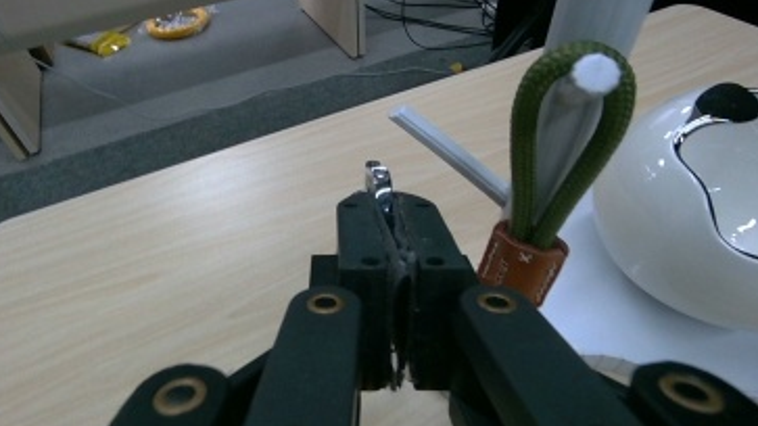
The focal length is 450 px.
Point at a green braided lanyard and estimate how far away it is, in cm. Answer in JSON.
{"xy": [554, 65], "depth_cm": 10.6}
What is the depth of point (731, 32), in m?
0.504
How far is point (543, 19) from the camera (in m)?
1.330
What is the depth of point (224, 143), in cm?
144.6
